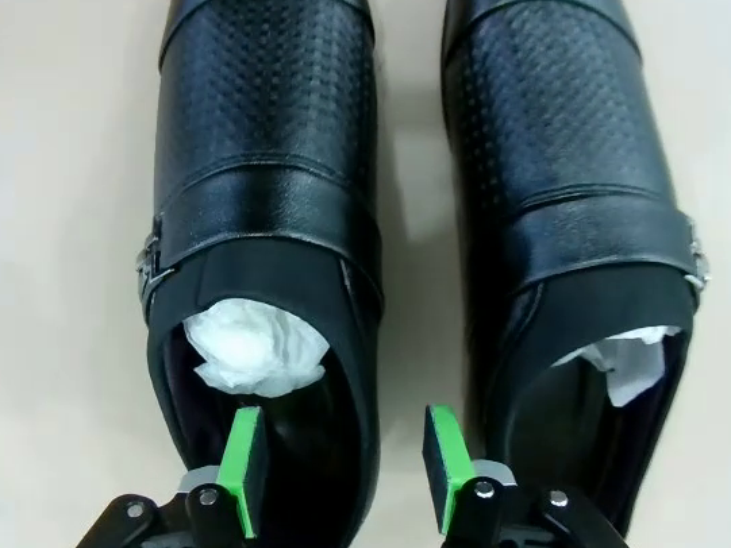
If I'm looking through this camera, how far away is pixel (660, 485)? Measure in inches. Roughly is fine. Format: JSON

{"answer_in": 10}

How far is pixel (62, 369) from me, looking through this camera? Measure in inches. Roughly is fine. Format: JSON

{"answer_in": 9}

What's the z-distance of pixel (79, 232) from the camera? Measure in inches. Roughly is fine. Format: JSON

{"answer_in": 8}

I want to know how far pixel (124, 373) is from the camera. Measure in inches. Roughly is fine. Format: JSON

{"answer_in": 9}

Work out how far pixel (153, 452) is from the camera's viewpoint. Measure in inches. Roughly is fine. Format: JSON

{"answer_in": 9}

